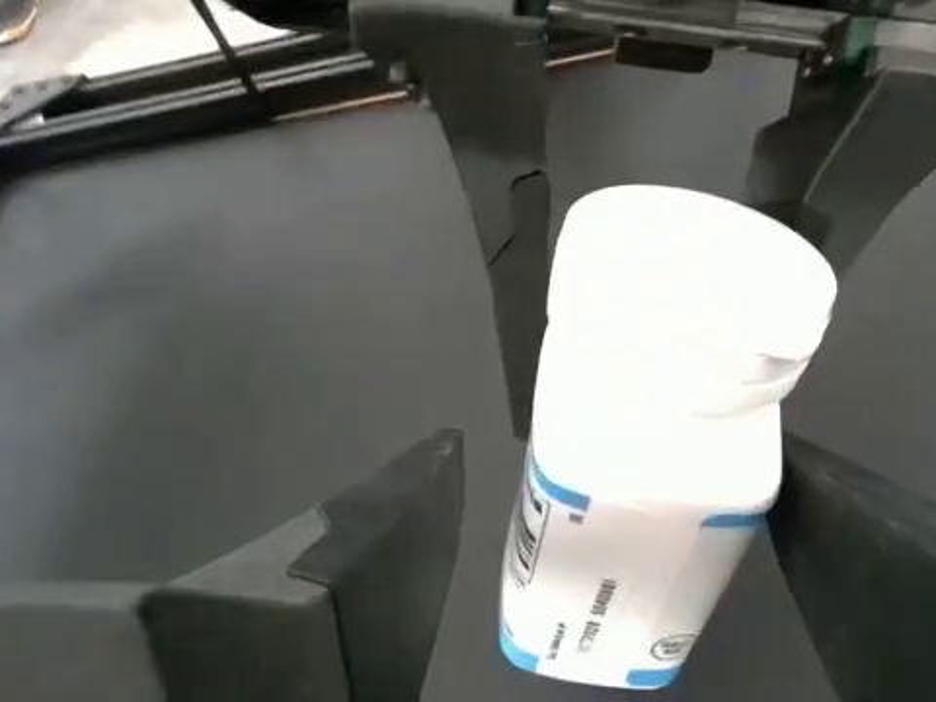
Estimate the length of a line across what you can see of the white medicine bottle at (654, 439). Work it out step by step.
Actual size ≈ 3.5 cm
Opposite edges: (530, 418), (780, 462)
Size in pixels = sqrt((780 - 530)^2 + (462 - 418)^2) = 254 px
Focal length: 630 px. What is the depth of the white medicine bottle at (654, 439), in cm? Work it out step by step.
Distance = focal length * actual size / size in pixels = 630 * 3.5 / 254 = 8.7 cm
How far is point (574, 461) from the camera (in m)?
0.085
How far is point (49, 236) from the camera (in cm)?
37.8
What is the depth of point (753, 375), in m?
0.081
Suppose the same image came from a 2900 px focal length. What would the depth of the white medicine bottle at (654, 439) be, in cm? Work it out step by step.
Distance = focal length * actual size / size in pixels = 2900 * 3.5 / 254 = 40.0 cm
